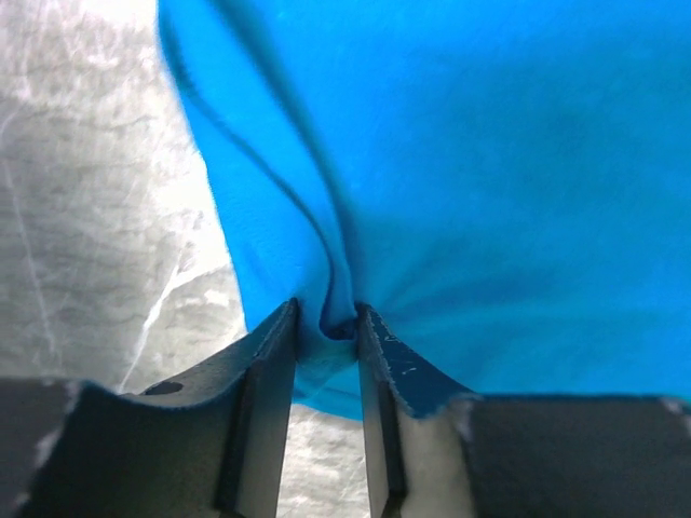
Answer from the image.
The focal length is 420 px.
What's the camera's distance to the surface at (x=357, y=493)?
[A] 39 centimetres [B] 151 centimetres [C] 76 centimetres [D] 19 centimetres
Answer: D
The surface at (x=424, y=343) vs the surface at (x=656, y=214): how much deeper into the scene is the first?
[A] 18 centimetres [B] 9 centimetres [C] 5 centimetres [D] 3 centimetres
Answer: D
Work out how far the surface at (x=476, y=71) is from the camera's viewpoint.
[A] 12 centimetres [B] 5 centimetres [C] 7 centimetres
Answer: A
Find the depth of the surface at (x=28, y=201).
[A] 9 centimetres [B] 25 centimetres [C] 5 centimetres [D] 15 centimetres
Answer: D
